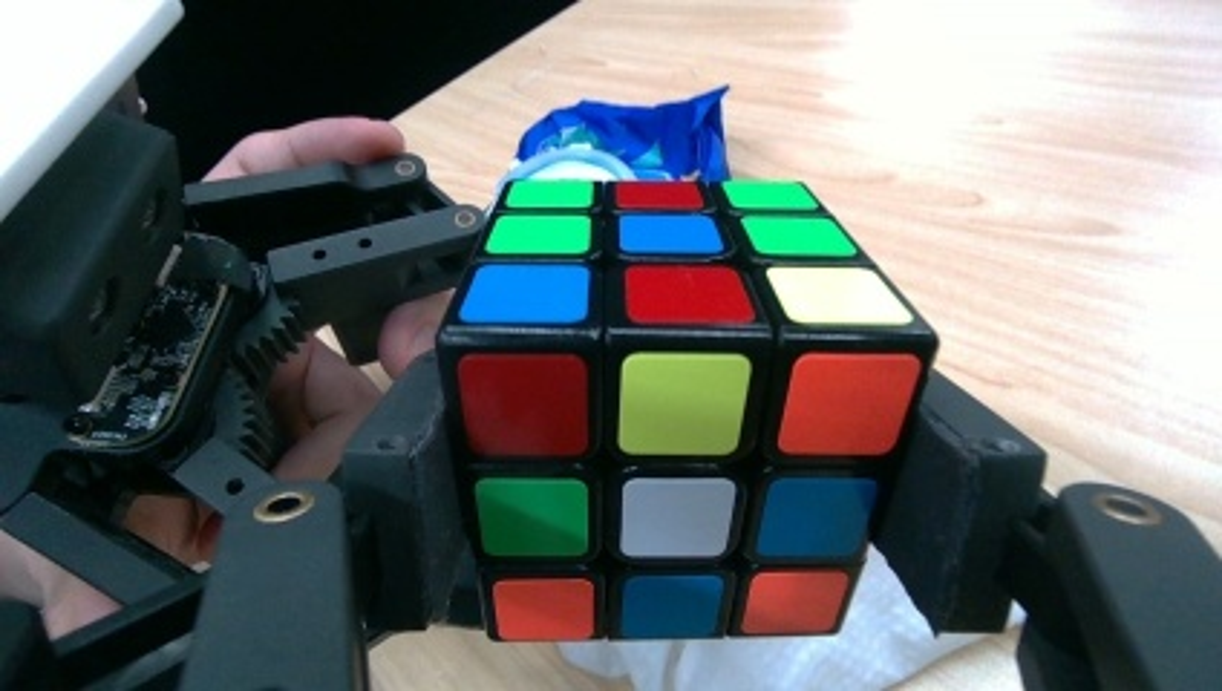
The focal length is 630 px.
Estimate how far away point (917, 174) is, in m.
0.301
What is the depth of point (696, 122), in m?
0.309
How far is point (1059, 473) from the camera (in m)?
0.190
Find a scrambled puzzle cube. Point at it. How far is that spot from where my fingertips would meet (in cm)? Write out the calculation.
Where the fingertips would meet: at (658, 381), depth ≈ 11.2 cm
Scrambled puzzle cube: at (684, 346), depth ≈ 7.1 cm
Ahead = object depth − fingertip depth = 7.1 − 11.2 = -4.1 cm
Right of the fingertips ≈ 0.0 cm
Down from the fingertips ≈ -0.6 cm
Straight-line distance = √(ahead² + right² + down²) = √((-4.1)² + 0.0² + (-0.6)²) = 4.1 cm
